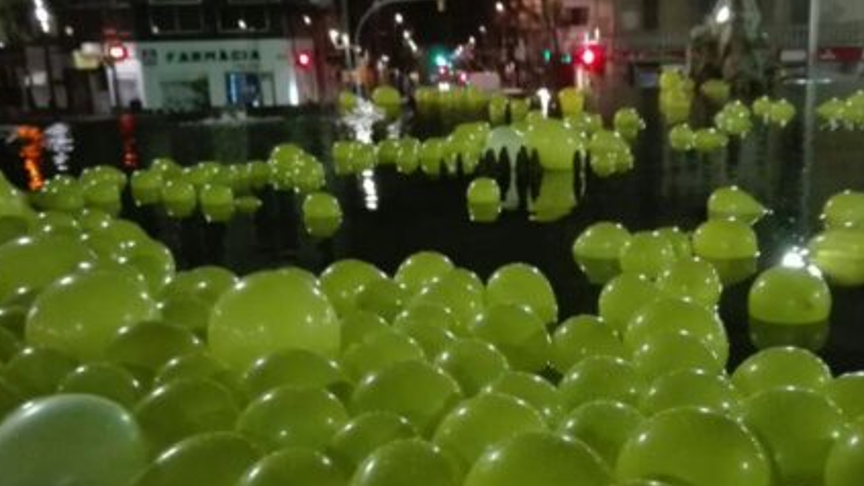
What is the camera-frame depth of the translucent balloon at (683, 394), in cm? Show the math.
Opposite edges: (643, 399), (735, 394)
True size across the line of sight ≈ 27.7 cm
Apparent size = √((735 − 643)² + (399 − 394)²) = 92 px
Focal length ≈ 1030 px
Depth = focal length × true size / apparent size = 1030 × 27.7 / 92 = 310.1 cm
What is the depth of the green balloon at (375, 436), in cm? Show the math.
Opposite edges: (334, 460), (406, 418)
True size across the line of sight ≈ 23.2 cm
Apparent size = √((406 − 334)² + (460 − 418)²) = 83 px
Depth = focal length × true size / apparent size = 1030 × 23.2 / 83 = 287.9 cm
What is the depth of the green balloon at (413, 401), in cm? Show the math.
Opposite edges: (363, 378), (455, 404)
True size across the line of sight ≈ 29.6 cm
Apparent size = √((455 − 363)² + (404 − 378)²) = 96 px
Depth = focal length × true size / apparent size = 1030 × 29.6 / 96 = 317.6 cm
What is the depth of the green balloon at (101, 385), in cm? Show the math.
Opposite edges: (64, 376), (143, 395)
True size across the line of sight ≈ 26.0 cm
Apparent size = √((143 − 64)² + (395 − 376)²) = 81 px
Depth = focal length × true size / apparent size = 1030 × 26.0 / 81 = 330.6 cm
